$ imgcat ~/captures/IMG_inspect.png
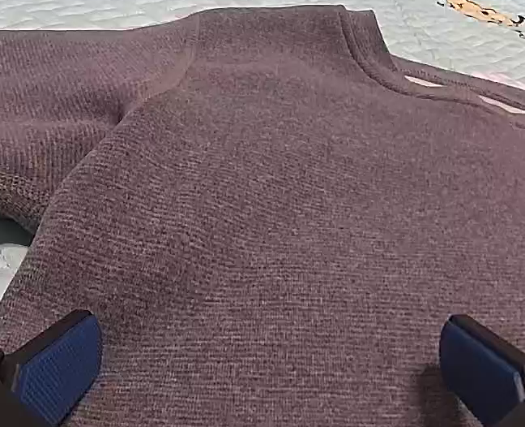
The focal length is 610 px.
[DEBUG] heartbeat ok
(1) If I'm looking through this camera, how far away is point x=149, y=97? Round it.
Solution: approximately 22 cm
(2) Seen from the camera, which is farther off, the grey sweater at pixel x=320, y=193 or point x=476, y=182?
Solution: point x=476, y=182
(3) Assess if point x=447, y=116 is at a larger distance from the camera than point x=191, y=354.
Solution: yep
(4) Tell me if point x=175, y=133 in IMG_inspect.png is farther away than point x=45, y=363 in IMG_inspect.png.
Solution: yep
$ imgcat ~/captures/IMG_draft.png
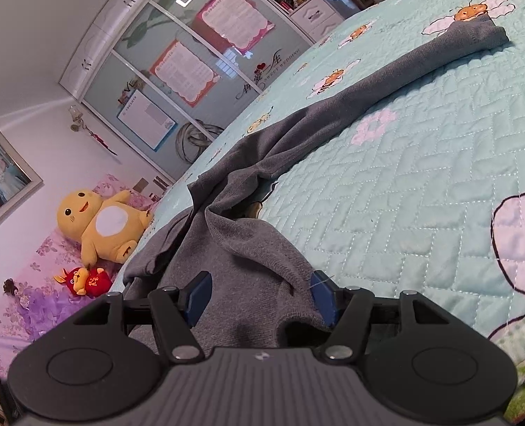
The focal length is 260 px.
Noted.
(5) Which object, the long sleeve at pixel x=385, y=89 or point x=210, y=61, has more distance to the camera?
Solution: point x=210, y=61
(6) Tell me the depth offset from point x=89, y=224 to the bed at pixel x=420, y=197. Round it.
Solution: approximately -118 cm
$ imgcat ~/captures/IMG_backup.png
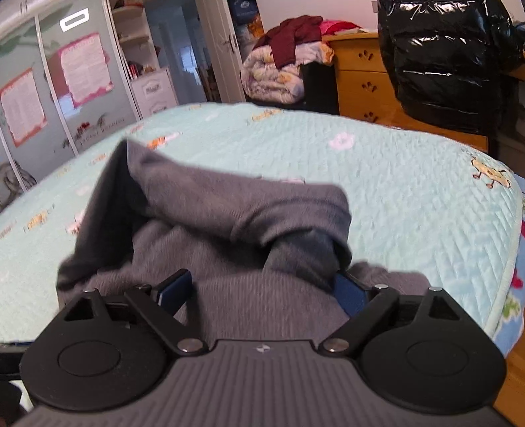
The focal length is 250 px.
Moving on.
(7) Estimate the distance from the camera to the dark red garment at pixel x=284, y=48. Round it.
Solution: approximately 108 cm
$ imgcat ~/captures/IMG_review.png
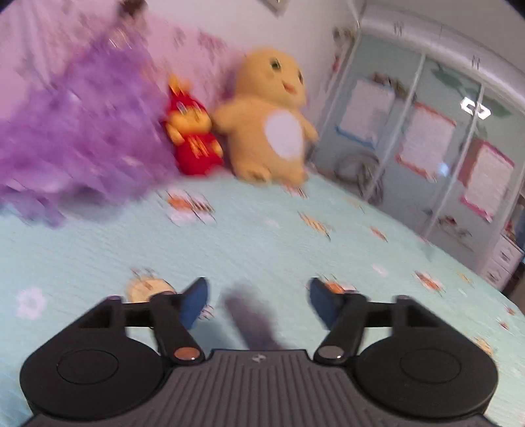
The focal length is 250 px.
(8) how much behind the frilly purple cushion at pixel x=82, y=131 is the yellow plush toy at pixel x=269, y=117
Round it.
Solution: approximately 48 cm
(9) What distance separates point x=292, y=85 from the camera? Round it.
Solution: approximately 89 cm
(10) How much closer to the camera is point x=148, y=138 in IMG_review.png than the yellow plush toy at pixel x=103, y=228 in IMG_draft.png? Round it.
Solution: 73 cm
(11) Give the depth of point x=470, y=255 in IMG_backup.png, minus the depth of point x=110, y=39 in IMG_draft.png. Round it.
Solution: -176 cm
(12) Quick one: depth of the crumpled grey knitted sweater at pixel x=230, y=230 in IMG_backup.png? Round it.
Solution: approximately 13 cm
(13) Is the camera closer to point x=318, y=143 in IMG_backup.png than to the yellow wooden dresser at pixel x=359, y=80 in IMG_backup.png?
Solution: yep
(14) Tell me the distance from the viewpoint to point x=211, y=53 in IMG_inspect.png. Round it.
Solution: approximately 29 cm
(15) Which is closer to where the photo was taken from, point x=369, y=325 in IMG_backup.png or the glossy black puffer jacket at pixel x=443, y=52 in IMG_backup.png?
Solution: point x=369, y=325 in IMG_backup.png
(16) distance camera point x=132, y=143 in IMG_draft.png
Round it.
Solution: approximately 256 cm
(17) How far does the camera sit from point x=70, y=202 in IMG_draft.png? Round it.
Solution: approximately 129 cm
